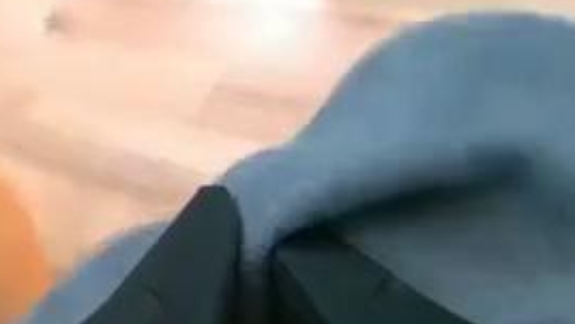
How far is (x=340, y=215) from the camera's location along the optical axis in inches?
3.47

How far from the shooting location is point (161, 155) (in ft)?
1.11

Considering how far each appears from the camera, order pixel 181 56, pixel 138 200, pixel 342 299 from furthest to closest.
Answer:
1. pixel 181 56
2. pixel 138 200
3. pixel 342 299

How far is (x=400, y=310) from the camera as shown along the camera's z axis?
7.1 cm

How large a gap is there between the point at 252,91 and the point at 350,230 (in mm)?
273

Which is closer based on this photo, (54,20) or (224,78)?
(224,78)

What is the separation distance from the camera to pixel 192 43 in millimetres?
386

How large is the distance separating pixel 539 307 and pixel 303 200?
0.112ft

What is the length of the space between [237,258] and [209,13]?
12.90 inches

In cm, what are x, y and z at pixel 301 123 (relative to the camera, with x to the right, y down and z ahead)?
(0.5, -1.9, 34.0)

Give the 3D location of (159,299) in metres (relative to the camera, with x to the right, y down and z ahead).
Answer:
(-0.013, 0.014, 0.070)

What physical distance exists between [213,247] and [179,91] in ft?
0.95

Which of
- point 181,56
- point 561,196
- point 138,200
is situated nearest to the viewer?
point 561,196

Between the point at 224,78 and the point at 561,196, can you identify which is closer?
the point at 561,196

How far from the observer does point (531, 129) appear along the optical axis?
96 mm

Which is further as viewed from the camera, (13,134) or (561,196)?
(13,134)

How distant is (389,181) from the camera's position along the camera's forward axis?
0.285 ft

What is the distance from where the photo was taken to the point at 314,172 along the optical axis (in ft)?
0.29

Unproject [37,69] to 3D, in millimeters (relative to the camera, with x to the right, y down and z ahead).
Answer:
(-147, -54, 390)

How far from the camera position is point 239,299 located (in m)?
0.09

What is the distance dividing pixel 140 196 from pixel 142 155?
2.4 cm

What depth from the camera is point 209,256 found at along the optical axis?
8.1cm

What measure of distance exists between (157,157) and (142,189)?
1.9 cm
